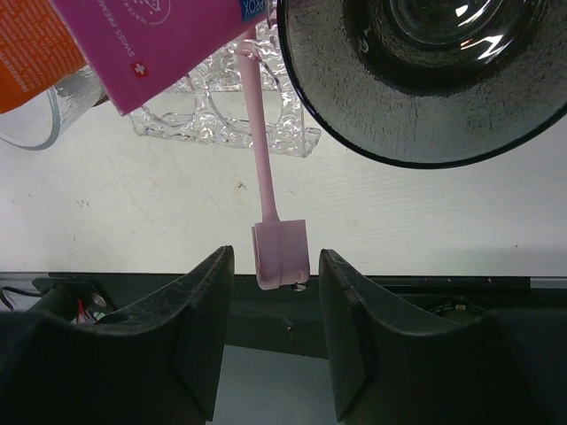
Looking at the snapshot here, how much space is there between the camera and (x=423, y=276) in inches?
11.25

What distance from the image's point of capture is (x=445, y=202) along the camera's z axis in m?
0.238

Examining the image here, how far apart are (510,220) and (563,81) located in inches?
6.56

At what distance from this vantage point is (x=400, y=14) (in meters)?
0.154

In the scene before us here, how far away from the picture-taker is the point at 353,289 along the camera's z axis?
96mm

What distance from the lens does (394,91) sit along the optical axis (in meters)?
0.132

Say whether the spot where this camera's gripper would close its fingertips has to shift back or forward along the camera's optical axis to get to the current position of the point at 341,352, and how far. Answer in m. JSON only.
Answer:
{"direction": "back", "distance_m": 0.050}

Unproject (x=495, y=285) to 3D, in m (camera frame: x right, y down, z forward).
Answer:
(0.163, 0.056, 0.263)

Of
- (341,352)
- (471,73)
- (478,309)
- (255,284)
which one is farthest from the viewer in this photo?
(255,284)

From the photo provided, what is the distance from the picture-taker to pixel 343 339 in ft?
0.314

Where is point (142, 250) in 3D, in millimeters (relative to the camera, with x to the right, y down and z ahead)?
(-174, 48, 434)

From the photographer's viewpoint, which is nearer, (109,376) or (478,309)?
(109,376)

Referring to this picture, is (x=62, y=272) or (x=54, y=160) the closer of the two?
(x=54, y=160)

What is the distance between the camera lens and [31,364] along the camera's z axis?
0.035 m

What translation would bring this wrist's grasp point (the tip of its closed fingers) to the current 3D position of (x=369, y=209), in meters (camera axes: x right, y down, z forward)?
(0.070, -0.020, 0.117)

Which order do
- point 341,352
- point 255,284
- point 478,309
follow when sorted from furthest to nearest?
1. point 255,284
2. point 478,309
3. point 341,352

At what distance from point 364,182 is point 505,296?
0.138 m

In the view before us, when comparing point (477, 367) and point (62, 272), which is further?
point (62, 272)

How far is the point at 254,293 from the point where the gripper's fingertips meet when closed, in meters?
0.257

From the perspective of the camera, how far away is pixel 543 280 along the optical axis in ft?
0.806

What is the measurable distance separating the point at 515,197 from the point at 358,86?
154 millimetres

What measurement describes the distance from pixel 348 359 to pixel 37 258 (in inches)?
25.94

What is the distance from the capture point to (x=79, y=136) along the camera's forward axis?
34.9cm

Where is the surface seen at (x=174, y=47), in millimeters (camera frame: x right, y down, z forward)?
(-29, -45, 95)

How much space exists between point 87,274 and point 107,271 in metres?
0.065

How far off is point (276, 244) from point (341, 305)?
48mm

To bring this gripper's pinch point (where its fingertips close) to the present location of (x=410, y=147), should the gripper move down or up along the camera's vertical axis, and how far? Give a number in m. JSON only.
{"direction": "up", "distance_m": 0.039}
